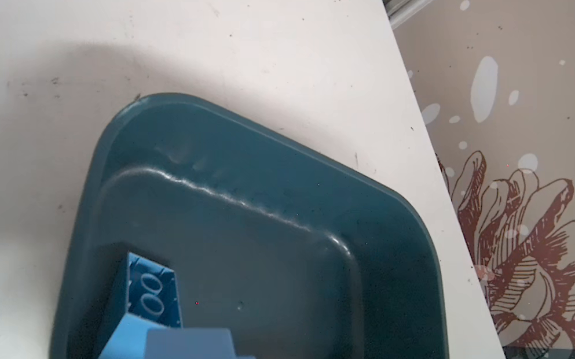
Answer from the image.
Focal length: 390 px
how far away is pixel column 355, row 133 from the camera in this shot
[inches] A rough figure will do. 16 inches.
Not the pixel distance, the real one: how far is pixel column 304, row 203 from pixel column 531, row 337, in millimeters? 374 millimeters.
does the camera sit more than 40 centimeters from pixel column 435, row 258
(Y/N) N.
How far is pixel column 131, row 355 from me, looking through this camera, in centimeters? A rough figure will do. 17 centimeters.
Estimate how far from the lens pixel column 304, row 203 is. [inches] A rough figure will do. 11 inches.
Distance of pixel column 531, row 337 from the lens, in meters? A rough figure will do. 0.50 meters.
